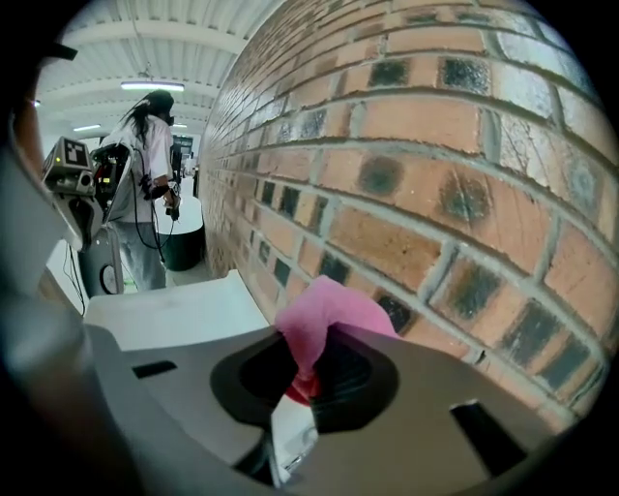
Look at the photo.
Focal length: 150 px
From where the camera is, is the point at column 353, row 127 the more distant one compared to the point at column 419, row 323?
yes
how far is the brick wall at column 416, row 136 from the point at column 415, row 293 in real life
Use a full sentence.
Taking depth into account, the point at column 415, row 293 and the brick wall at column 416, row 136 are 0.134 m apart.
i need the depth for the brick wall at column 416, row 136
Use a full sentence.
The brick wall at column 416, row 136 appears at a camera distance of 0.089 m.
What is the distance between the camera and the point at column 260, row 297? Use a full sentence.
The z-distance from the camera to the point at column 260, row 297 is 0.348 m.
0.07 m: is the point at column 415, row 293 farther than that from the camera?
yes
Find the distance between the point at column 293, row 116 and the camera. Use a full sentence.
The point at column 293, row 116 lies at roughly 0.200 m from the camera.
